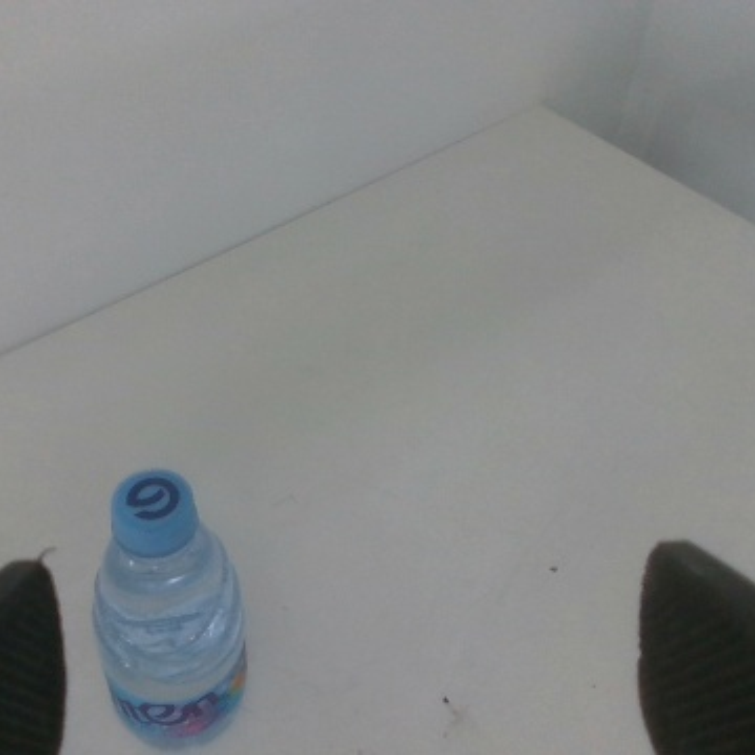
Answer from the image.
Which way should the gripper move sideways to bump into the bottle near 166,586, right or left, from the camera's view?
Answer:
left
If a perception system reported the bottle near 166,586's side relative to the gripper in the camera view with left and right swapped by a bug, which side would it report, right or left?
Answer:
right
